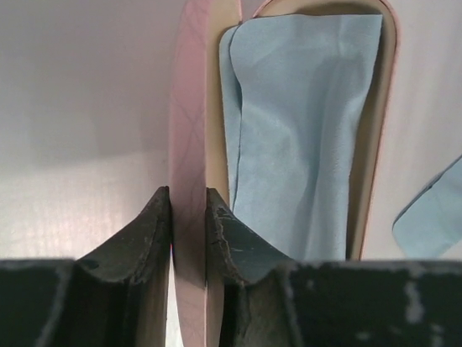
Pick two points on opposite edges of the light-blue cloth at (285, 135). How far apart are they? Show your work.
Actual size ≈ 5.9 cm
Edge pixels: (225, 134), (354, 138)
Size in the image = √((354 − 225)² + (138 − 134)²) = 129 px
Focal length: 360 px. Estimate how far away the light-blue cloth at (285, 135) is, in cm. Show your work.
Distance from the camera = focal length × actual size ÷ size in the image = 360 × 5.9 ÷ 129 = 16.5 cm
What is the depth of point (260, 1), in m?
0.171
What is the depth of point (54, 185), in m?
0.162
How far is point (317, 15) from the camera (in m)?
0.166
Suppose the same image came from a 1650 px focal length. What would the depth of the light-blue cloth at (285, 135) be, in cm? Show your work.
Distance from the camera = focal length × actual size ÷ size in the image = 1650 × 5.9 ÷ 129 = 75.5 cm
